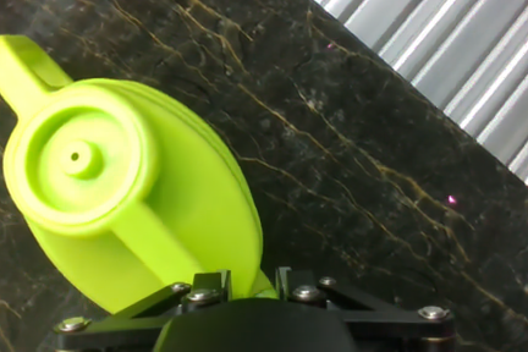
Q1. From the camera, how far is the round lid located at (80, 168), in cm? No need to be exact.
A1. About 29 cm

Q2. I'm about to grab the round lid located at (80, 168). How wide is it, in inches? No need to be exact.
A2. About 3 in

